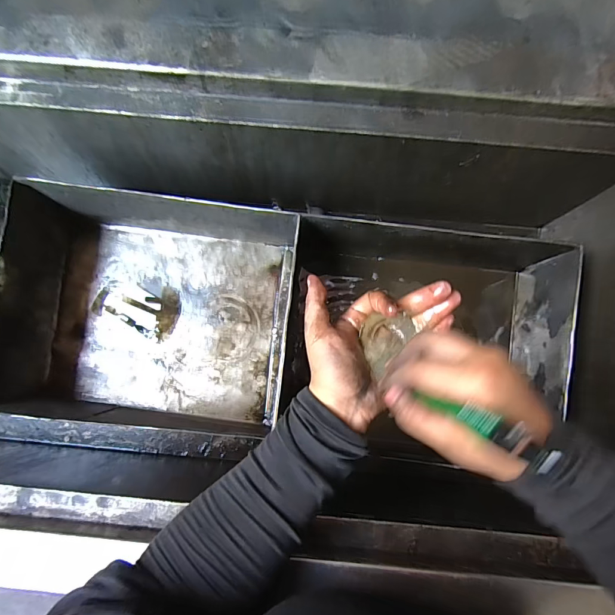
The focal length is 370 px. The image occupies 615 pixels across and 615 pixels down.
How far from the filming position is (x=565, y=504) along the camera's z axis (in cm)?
21.5

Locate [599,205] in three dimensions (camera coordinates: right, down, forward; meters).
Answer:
(0.340, -0.114, 0.464)

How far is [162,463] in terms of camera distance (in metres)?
0.478

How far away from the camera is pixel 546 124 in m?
0.404

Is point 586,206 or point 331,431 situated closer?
point 331,431

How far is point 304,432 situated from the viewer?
10.68 inches

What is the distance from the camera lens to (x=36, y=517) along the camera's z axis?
0.318 metres

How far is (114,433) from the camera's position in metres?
0.502

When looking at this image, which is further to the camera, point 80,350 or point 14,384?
point 80,350

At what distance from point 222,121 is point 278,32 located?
0.094 m

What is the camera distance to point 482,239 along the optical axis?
1.496 ft

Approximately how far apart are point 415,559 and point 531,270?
40.5 cm

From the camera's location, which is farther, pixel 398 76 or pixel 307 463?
pixel 398 76

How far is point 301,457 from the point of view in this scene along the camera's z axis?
0.869 feet

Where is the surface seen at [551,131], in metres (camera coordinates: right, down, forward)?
(0.244, -0.173, 0.406)

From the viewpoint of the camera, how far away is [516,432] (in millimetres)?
185

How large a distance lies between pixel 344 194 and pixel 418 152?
13.4 centimetres

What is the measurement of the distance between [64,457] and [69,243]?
304 millimetres

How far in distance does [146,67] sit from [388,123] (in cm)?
24.2

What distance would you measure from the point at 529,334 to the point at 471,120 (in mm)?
278

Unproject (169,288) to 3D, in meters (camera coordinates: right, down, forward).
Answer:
(-0.206, -0.024, 0.538)

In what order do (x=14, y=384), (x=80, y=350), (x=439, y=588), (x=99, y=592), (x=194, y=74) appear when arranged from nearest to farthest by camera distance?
1. (x=99, y=592)
2. (x=439, y=588)
3. (x=194, y=74)
4. (x=14, y=384)
5. (x=80, y=350)

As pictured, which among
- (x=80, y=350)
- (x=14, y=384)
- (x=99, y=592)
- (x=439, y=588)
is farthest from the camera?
(x=80, y=350)
